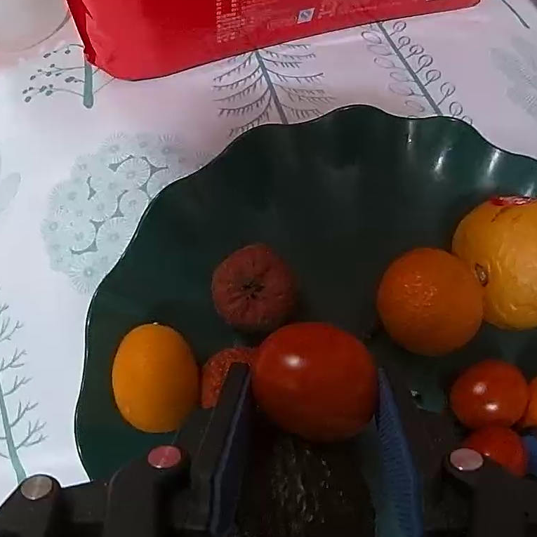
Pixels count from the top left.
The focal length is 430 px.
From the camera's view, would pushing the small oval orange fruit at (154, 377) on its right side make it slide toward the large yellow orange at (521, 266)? No
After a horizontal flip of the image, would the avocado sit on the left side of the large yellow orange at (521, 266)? No
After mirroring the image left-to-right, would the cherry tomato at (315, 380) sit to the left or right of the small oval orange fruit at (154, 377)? Left
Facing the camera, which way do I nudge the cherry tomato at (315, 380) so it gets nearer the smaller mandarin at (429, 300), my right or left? Left
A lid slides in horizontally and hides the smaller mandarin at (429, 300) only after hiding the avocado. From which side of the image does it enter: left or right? Left
